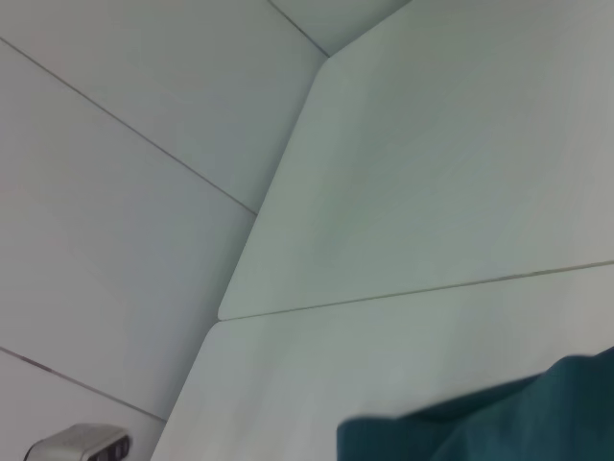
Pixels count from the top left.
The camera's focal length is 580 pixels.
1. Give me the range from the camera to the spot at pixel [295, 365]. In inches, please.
27.4 inches
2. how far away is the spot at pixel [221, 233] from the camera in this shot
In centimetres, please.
102.0 centimetres
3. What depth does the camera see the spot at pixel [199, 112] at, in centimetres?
102.6 centimetres
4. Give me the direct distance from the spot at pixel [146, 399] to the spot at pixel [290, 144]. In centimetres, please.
52.3 centimetres
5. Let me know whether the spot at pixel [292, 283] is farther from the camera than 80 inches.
no
